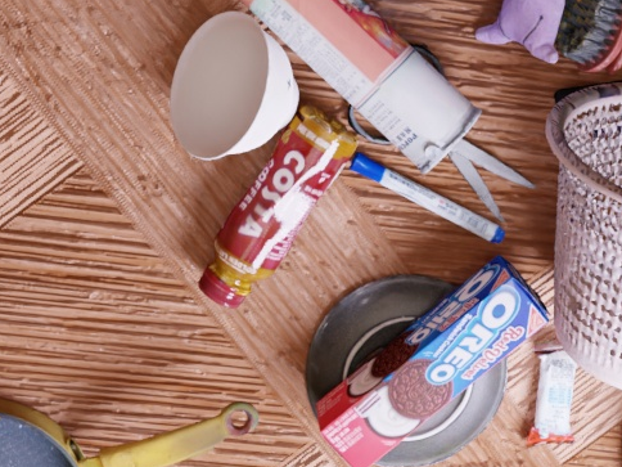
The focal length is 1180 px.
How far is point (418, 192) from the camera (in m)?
0.99
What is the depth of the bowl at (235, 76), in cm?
93.8
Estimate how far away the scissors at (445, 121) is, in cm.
99.7
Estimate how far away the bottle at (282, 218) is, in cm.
96.7
